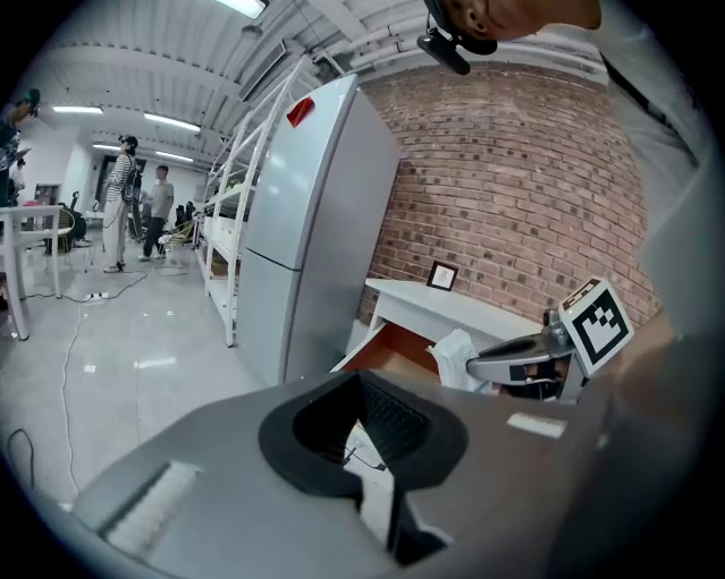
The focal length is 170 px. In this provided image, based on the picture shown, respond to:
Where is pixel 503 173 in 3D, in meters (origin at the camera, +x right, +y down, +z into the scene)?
(0.728, -0.593, 0.631)

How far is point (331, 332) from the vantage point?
915mm

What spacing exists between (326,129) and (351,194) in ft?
0.890

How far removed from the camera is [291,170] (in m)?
0.558

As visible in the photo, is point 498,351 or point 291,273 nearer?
point 498,351

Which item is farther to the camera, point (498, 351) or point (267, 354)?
point (267, 354)

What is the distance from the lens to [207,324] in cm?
106.6

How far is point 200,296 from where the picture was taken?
1.385 metres

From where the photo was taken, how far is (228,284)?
859mm

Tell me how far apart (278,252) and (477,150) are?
114.9 cm

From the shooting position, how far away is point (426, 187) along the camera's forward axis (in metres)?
0.867

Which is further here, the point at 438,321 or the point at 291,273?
the point at 291,273

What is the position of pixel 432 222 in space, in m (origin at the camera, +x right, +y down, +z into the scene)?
(0.387, -0.367, 0.864)

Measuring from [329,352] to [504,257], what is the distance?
106.3 cm

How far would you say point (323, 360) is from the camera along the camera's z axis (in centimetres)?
94.5

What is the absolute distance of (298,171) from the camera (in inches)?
20.96

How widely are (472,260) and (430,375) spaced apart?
0.615m

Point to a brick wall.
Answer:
(511, 192)
